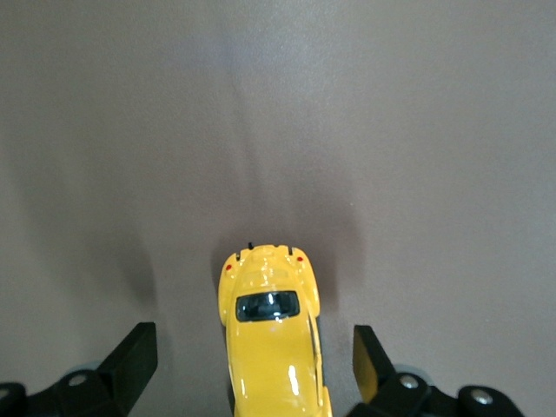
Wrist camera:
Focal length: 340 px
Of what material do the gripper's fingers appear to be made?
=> They appear to be made of black plastic or metal, with metal fasteners.
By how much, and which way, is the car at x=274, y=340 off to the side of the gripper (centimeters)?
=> 0.8 centimeters to the right
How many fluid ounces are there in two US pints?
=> 32 fluid ounces
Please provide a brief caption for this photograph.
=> Yellow toy car between gripper fingers
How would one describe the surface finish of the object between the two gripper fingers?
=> It has a smooth, glossy finish with bright reflections.
